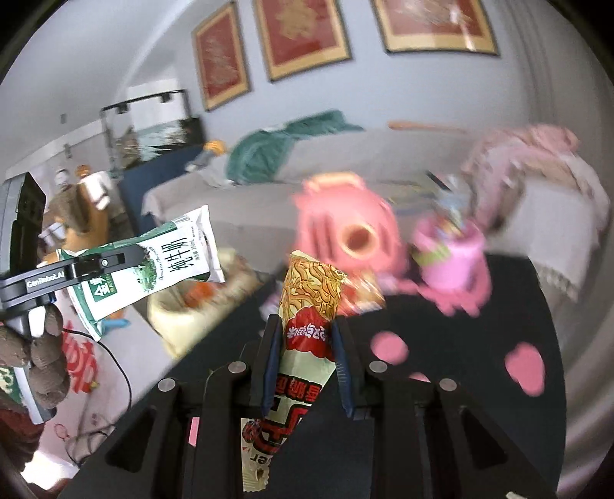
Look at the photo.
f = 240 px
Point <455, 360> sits 8.7 in from the camera.
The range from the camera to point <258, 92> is 60.3 in.
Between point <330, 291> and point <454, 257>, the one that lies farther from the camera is point <454, 257>.
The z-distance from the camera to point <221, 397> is 2.4 in.
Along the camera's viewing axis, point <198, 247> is 12.7 in out.
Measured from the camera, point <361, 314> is 13.0 in away.
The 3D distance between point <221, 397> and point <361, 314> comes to 11.5 in.
